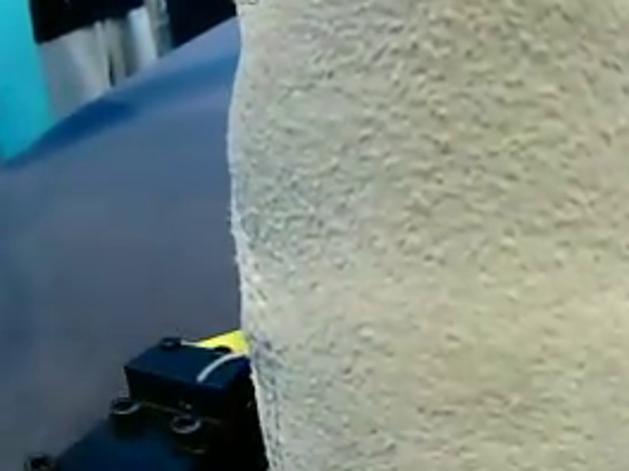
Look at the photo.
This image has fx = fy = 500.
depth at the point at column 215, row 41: 61.2 cm.
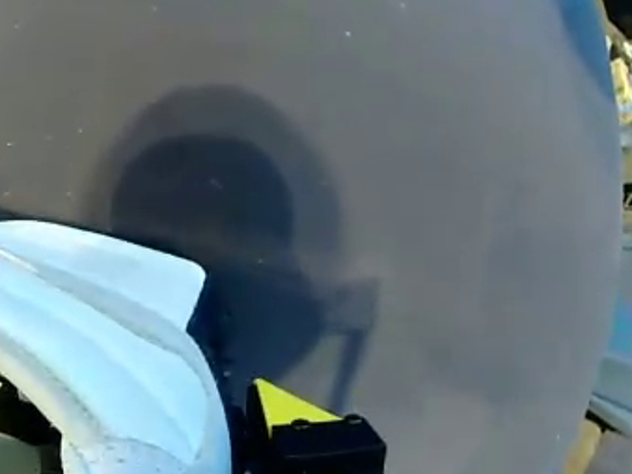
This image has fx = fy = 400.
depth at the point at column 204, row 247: 14.6 cm.
